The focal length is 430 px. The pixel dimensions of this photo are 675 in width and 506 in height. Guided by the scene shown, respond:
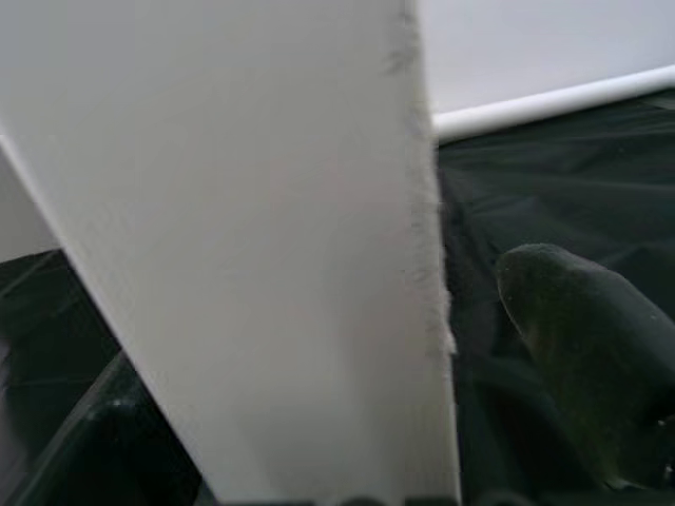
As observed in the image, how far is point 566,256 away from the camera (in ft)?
0.28

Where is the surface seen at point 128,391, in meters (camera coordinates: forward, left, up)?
(0.062, 0.030, -0.021)

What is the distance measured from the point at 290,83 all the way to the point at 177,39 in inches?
0.48

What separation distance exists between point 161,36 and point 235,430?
0.175 ft

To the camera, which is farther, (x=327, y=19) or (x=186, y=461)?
(x=186, y=461)

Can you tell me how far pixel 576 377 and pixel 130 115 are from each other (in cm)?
7.5

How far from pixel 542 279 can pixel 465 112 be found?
0.53 meters

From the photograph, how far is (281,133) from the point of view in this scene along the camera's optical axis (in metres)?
0.05

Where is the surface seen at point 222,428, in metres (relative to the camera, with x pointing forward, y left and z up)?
(0.064, 0.017, -0.027)

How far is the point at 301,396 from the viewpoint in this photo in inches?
2.45

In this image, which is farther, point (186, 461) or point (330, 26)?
point (186, 461)

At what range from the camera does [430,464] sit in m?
0.07

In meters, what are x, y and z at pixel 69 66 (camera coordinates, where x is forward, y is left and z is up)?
(0.045, 0.028, 0.019)

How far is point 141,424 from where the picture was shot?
0.204 feet

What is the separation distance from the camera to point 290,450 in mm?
66

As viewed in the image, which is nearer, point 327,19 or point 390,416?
point 327,19

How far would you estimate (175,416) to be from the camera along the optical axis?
0.205ft

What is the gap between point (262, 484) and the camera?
69 mm

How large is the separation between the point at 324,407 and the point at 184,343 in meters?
0.02

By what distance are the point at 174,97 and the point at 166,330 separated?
0.03 m

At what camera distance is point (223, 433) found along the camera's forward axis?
0.210 ft
